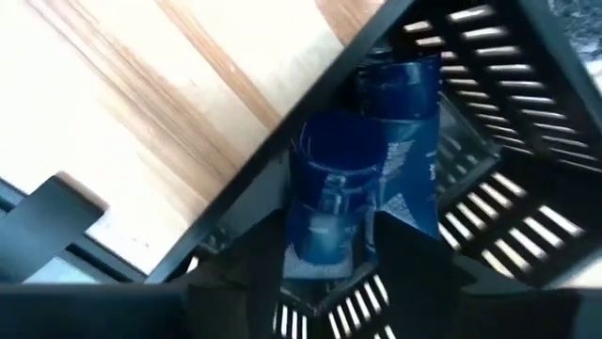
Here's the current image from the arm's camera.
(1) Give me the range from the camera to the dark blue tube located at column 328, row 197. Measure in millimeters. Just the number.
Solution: 93
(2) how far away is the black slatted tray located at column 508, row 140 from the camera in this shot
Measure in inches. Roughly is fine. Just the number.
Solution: 5
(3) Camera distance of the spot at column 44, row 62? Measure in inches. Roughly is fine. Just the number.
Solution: 4
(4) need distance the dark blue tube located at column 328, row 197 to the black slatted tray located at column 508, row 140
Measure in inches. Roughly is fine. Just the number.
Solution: 3
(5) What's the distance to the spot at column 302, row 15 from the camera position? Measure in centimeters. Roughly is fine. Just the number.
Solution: 11
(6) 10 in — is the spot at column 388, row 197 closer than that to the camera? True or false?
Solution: true
